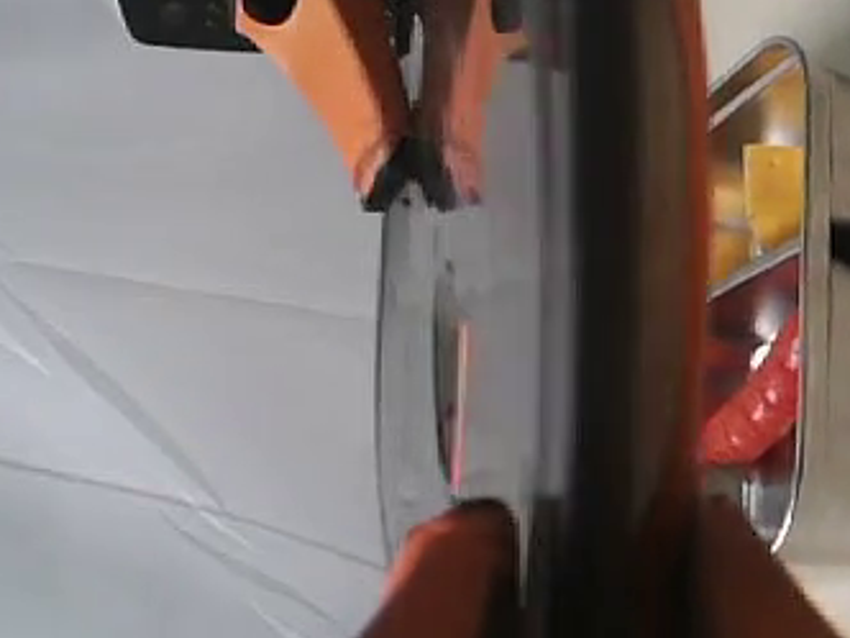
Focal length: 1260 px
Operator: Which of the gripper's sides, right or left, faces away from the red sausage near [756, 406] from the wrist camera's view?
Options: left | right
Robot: left
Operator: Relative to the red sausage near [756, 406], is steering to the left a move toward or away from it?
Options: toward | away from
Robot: away from
